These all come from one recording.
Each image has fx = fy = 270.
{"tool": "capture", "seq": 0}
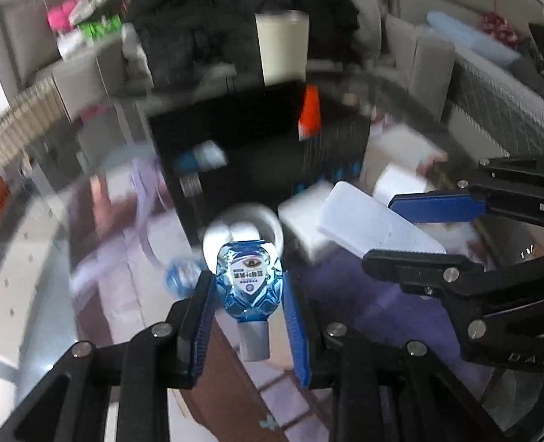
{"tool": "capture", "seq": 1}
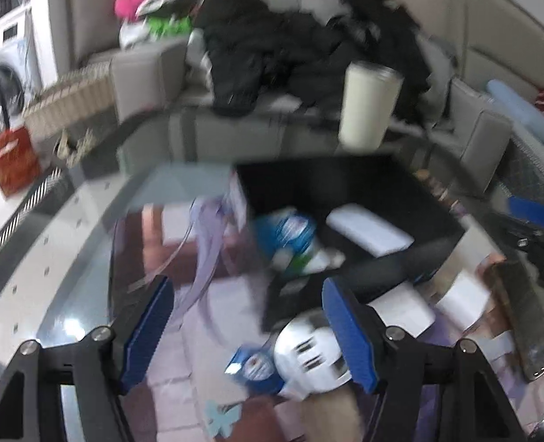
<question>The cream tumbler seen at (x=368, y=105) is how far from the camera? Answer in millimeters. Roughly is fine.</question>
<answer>341</answer>
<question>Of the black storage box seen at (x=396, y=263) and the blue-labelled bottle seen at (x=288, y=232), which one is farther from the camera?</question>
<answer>blue-labelled bottle</answer>
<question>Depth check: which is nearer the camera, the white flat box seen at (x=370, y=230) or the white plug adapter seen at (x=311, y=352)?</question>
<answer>white plug adapter</answer>
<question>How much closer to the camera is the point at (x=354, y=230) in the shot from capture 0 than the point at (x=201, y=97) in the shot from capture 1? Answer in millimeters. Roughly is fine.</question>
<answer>614</answer>
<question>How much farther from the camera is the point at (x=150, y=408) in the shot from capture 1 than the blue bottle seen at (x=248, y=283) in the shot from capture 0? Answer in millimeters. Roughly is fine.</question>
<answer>22</answer>
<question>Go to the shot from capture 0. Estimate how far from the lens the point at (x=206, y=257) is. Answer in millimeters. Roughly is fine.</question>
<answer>186</answer>
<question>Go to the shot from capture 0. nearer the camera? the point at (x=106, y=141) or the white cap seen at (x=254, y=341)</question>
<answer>white cap seen at (x=254, y=341)</answer>
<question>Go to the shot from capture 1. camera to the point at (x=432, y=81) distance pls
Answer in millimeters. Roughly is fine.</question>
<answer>713</answer>
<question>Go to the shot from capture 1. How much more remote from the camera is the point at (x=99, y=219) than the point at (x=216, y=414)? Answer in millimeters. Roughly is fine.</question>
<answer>115</answer>
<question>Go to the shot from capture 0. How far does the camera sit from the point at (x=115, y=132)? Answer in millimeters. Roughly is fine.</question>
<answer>366</answer>
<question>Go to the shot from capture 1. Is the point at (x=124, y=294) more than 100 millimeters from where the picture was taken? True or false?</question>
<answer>True.</answer>
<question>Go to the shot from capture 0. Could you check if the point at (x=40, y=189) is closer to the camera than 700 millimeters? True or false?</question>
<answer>True.</answer>
